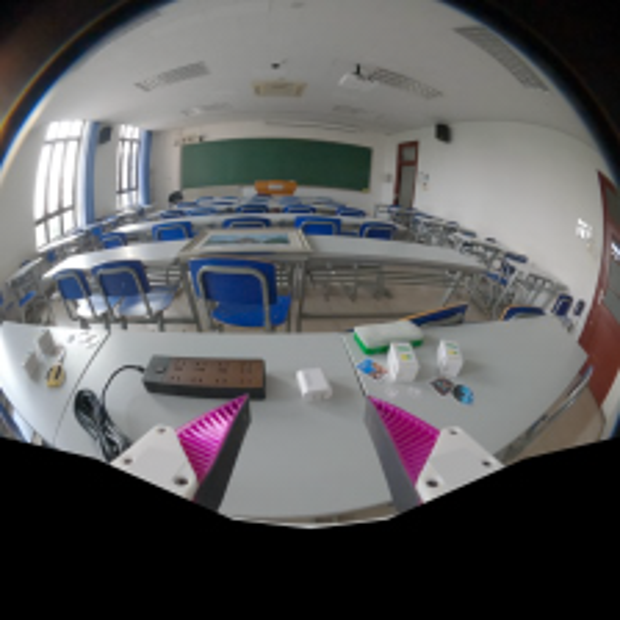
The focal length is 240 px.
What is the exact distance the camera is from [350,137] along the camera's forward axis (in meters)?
5.712

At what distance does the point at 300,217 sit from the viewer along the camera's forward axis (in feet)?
6.121

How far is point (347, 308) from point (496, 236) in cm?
312.7

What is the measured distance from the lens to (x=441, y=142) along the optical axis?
12.344ft

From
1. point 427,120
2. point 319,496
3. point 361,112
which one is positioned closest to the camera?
point 319,496

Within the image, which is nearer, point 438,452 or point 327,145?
point 438,452

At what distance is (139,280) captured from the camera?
941 millimetres

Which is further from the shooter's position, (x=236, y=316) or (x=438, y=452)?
(x=236, y=316)

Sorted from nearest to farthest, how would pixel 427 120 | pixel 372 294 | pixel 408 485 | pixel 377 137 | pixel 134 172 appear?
1. pixel 408 485
2. pixel 372 294
3. pixel 427 120
4. pixel 134 172
5. pixel 377 137

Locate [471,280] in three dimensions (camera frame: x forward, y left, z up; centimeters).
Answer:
(300.3, -240.2, 41.9)

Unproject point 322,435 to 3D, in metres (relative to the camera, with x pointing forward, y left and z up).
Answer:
(0.325, -0.018, -0.188)

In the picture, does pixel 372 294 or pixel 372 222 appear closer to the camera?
pixel 372 222

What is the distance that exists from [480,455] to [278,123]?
735.4 cm

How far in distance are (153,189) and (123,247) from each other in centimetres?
610.5

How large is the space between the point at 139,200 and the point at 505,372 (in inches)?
305.29

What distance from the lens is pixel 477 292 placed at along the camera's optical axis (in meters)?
2.912

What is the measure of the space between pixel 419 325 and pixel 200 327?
1352mm

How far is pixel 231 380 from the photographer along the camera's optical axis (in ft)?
1.203

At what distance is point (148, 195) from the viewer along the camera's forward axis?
17.001ft

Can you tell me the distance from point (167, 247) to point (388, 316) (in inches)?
60.65

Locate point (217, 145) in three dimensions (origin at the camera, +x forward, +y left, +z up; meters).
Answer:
(5.081, 2.525, 4.444)

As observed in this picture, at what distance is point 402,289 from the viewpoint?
9.367ft

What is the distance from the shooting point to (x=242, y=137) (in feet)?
17.033
